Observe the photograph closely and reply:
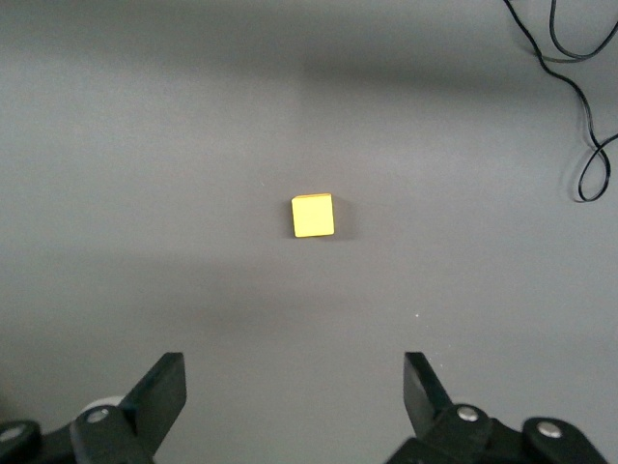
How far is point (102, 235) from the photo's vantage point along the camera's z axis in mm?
544

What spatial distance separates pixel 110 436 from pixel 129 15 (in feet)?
1.846

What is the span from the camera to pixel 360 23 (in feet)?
1.591

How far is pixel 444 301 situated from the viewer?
0.535 metres

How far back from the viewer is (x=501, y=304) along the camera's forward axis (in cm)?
53.2

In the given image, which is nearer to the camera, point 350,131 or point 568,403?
point 350,131

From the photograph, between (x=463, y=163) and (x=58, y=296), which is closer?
(x=463, y=163)

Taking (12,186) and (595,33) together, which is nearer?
(595,33)

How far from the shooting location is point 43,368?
581mm

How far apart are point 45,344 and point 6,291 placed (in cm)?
10.0

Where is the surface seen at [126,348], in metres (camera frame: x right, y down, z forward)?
(-0.283, 0.176, 0.570)

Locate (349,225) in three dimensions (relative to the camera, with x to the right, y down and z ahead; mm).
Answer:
(53, -11, 525)

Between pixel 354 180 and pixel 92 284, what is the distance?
1.374 feet

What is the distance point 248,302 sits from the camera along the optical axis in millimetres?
549

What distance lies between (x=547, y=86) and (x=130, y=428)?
0.580 meters

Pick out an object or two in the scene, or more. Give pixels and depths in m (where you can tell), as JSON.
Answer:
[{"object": "cable", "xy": [583, 98]}, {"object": "block", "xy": [314, 216], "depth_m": 0.474}]

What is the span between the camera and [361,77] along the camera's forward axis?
0.495 metres

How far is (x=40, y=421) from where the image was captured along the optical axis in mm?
595
